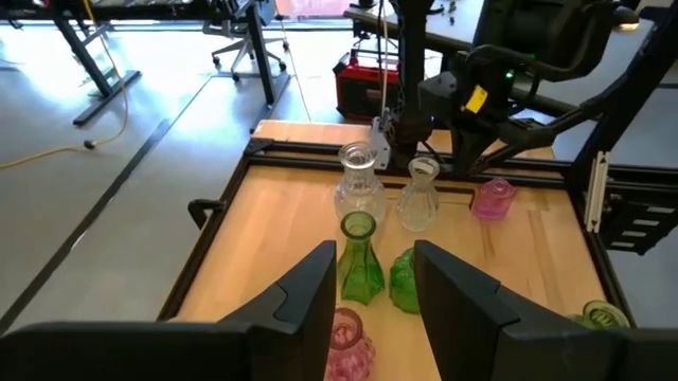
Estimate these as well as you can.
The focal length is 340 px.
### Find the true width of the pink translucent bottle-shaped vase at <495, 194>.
6.5 centimeters

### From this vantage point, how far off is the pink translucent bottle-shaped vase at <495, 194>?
64.0 centimeters

